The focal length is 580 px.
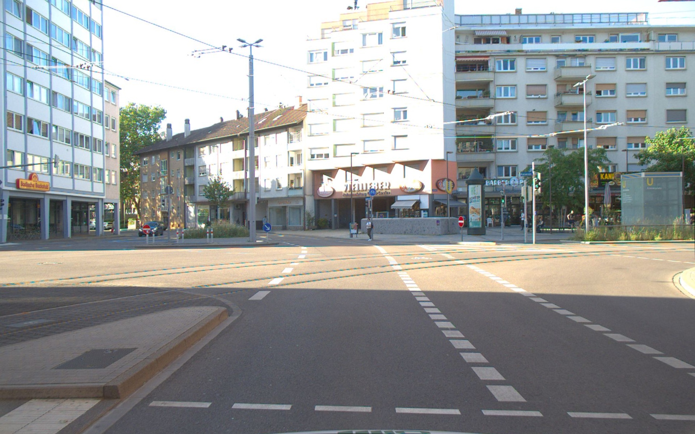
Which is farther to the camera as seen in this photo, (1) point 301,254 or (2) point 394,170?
(2) point 394,170

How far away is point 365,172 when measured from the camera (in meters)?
66.1

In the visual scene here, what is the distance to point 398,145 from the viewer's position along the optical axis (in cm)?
6050

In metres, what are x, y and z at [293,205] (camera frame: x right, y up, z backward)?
(-7.54, 0.93, -73.93)

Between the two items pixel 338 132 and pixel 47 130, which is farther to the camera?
pixel 338 132

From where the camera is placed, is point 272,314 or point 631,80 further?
point 631,80

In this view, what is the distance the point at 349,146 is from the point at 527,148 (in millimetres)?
19506

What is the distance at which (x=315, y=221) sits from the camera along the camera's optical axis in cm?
7224

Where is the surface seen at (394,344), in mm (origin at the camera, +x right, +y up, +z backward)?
(501, -1529, -7156)

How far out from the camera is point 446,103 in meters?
61.5

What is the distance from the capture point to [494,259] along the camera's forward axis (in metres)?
20.2

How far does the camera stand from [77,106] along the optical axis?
57.7 metres

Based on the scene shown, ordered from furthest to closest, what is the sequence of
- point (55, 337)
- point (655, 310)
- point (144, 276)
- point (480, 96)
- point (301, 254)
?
point (480, 96) → point (301, 254) → point (144, 276) → point (655, 310) → point (55, 337)

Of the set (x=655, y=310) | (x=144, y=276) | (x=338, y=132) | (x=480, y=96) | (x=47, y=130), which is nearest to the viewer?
(x=655, y=310)

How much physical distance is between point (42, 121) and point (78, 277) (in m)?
38.2

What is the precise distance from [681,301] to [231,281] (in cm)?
988

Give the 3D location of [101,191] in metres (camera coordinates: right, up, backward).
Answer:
(-25.66, 2.09, -59.61)

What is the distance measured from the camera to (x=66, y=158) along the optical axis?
5227cm

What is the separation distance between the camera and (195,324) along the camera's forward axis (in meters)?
7.64

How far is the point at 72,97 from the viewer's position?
177 ft

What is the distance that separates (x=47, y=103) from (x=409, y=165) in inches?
1349

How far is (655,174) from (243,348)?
137 feet

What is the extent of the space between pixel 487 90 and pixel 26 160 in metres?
44.4
